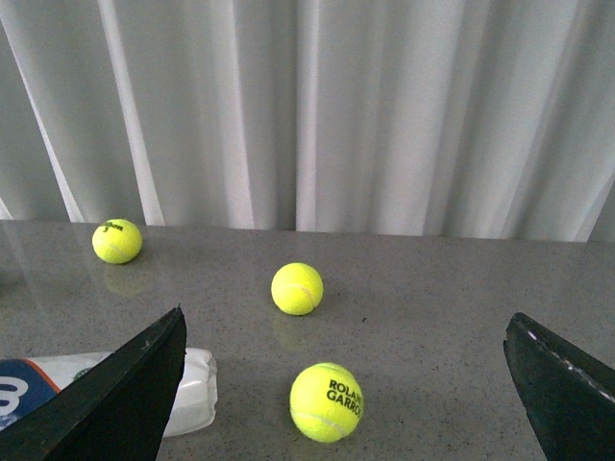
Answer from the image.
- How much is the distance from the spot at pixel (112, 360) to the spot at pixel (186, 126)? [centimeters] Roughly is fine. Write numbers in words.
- sixty-four centimetres
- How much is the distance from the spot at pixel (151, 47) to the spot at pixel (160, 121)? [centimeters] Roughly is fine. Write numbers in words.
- eleven centimetres
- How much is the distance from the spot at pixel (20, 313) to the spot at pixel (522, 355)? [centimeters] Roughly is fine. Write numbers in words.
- sixty-one centimetres
